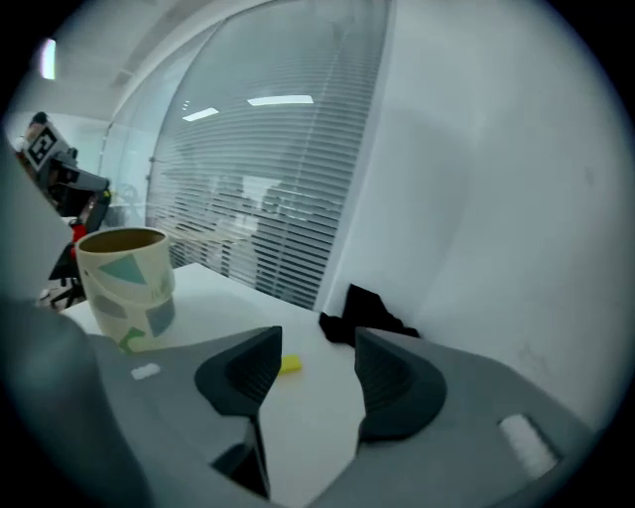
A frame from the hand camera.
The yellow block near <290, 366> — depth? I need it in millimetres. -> 221 mm
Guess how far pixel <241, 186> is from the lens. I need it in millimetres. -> 468 mm
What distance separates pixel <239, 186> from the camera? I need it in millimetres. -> 469 mm
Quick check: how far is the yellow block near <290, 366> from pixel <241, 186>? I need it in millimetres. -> 544 mm
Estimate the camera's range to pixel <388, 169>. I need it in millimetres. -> 321 mm
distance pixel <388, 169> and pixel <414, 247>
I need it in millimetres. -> 203 mm
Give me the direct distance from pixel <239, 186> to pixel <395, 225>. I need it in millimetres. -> 511 mm
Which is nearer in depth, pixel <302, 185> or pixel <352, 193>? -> pixel <352, 193>
